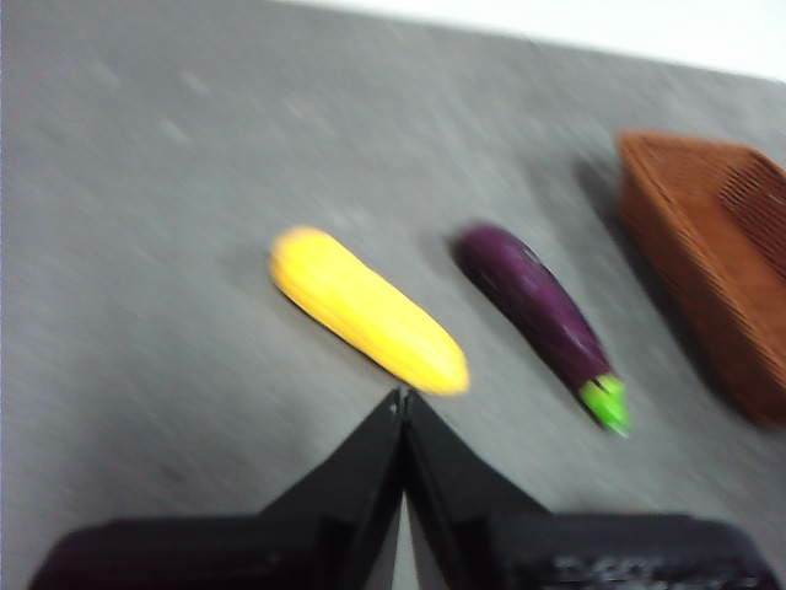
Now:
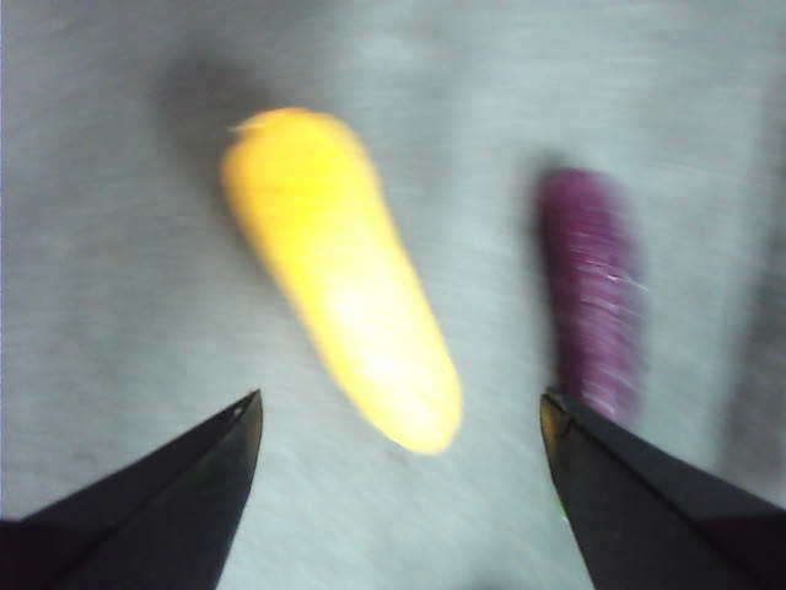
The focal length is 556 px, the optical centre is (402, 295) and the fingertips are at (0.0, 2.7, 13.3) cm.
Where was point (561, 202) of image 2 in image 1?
[480, 236]
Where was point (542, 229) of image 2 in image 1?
[471, 260]
